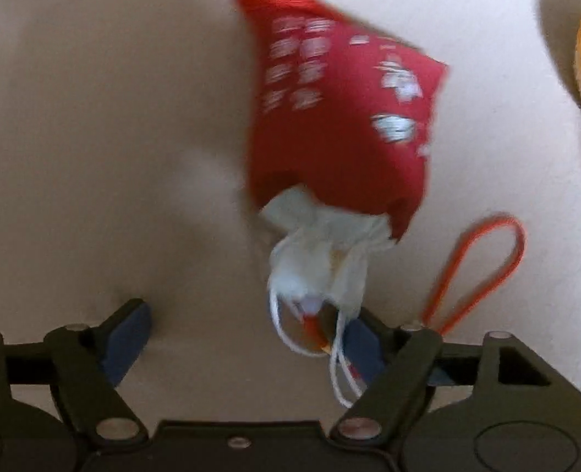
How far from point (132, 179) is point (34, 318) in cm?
6.5

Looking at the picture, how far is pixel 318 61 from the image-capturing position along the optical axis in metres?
0.118

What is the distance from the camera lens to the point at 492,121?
14.2 centimetres

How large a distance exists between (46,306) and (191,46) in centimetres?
10.8

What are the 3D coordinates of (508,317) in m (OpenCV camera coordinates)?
(0.087, 0.032, 0.143)

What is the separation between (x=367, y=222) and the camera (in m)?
0.122

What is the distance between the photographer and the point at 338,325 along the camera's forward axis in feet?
0.418

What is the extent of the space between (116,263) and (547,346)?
0.581 ft

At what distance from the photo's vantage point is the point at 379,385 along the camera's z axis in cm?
7.5

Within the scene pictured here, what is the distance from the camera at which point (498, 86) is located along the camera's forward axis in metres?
0.143

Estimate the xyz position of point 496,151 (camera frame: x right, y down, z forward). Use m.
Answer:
(0.081, -0.032, 0.143)

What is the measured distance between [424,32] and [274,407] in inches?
5.92

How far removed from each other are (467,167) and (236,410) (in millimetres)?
121

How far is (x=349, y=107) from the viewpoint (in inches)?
4.59

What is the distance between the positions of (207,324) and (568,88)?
185mm

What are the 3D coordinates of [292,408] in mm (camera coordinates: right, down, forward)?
(2, 61, 136)

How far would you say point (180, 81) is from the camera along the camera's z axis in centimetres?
13.1

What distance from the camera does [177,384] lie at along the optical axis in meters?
0.132
